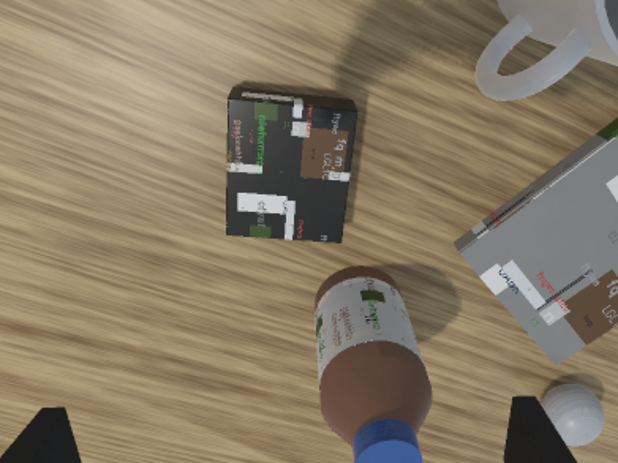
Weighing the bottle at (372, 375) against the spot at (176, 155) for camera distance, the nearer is the bottle at (372, 375).
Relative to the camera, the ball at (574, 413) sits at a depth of 360 millimeters.
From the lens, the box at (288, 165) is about 295 millimeters away.
